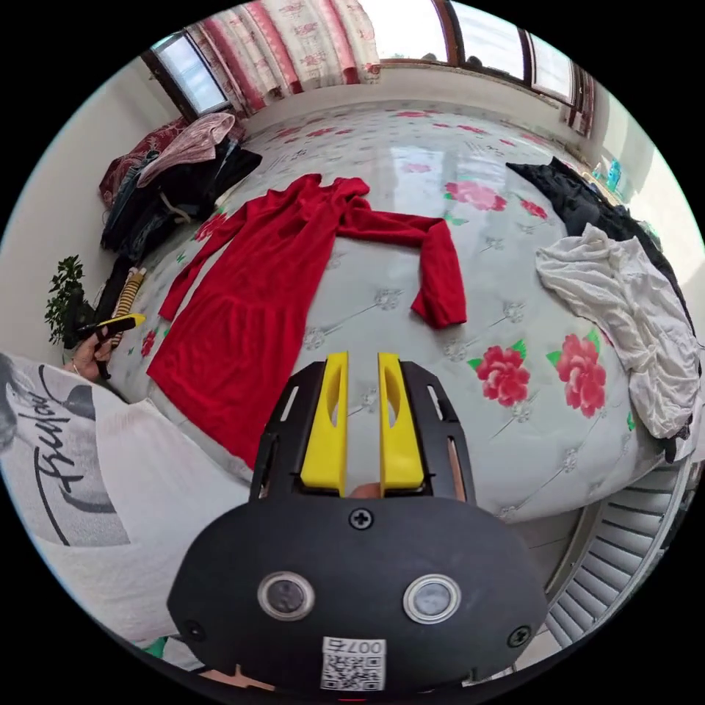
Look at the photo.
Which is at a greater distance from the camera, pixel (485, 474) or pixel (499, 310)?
pixel (499, 310)
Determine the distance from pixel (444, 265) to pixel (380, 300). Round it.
16 centimeters
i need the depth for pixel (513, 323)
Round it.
34 centimeters
